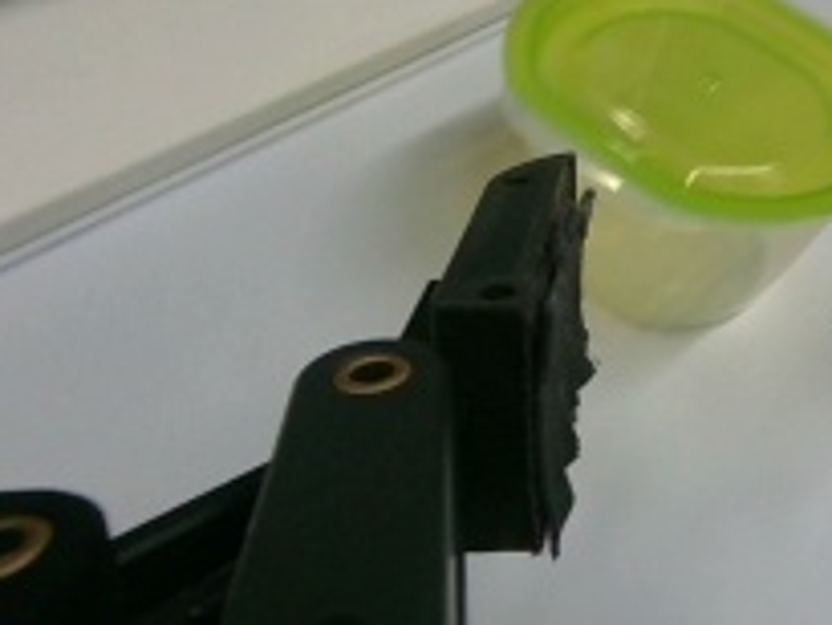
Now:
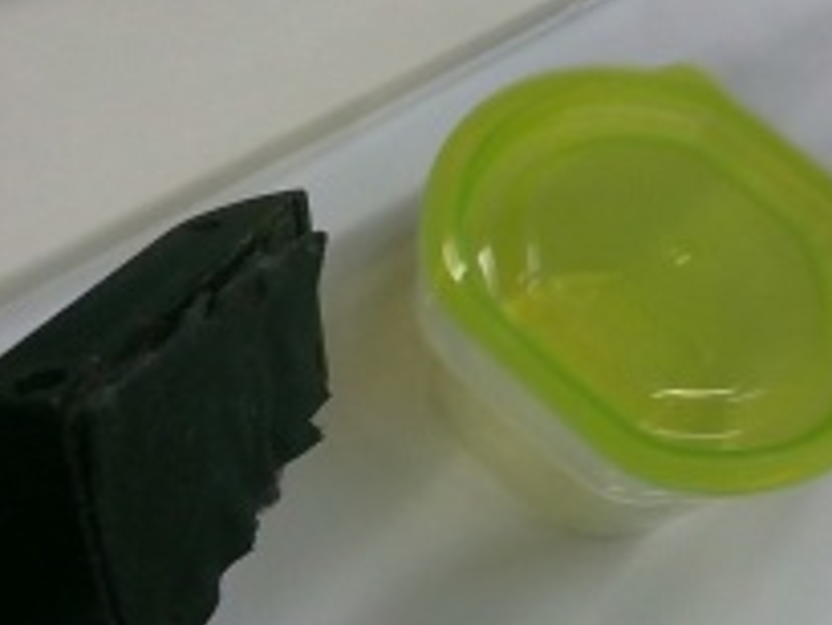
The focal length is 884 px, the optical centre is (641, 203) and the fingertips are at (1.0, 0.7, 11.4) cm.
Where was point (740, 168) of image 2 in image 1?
[757, 31]
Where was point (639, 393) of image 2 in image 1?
[684, 167]
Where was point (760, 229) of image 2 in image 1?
[777, 70]
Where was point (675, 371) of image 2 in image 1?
[712, 154]
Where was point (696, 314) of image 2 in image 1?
[726, 122]
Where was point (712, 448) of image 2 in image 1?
[757, 197]
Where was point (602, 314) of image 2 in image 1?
[650, 122]
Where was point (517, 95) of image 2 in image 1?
out of view
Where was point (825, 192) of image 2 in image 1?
[829, 45]
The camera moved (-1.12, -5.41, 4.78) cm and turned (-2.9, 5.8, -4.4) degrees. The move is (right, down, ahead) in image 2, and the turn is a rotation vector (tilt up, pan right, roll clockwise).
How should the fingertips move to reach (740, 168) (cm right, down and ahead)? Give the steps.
Same point in image 1: (757, 31)
Lens distortion: small
Without the rotation = (757, 31) rotated by (2.9, -5.8, 4.4) degrees = (682, -8)
Shift in y = -8 − 168 = -176 px
Pixels from centre = -8 − 203 = -211 px
Depth = (focal length × move down − pixels from centre × move ahead) / shift = (884 × (-5.41) − (-211) × 4.78) / (-176) = (-4782.44 − (-1008.58)) / (-176) = -3773.86 / (-176) = 21.4 cm
Right of the camera = (x − centre x) × depth / focal length = (740 − 641) × 21.4 / 884 = 2.4 cm
Down from the camera = (y − centre y) × depth / focal length = (168 − 203) × 21.4 / 884 = -0.8 cm
From the fingertips = (right, down, depth) − fingertips = (2.4, -0.8, 21.4) − (1.0, 0.7, 11.4) = (1.4, -1.5, 10.0) cm
Between the fingers? no
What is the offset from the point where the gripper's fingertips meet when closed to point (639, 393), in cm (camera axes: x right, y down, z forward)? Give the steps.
Same point in image 1: (684, 167)
Lens distortion: small
Without the rotation = (684, 167) rotated by (2.9, -5.8, 4.4) degrees = (599, 122)
Shift in y = 122 − 393 = -271 px
Pixels from centre = 122 − 203 = -81 px
Depth = (focal length × move down − pixels from centre × move ahead) / shift = (884 × (-5.41) − (-81) × 4.78) / (-271) = (-4782.44 − (-387.18)) / (-271) = -4395.26 / (-271) = 16.2 cm
Right of the camera = (x − centre x) × depth / focal length = (639 − 641) × 16.2 / 884 = 0.0 cm
Down from the camera = (y − centre y) × depth / focal length = (393 − 203) × 16.2 / 884 = 3.5 cm
From the fingertips = (right, down, depth) − fingertips = (0.0, 3.5, 16.2) − (1.0, 0.7, 11.4) = (-1.0, 2.8, 4.8) cm
Between the fingers? no
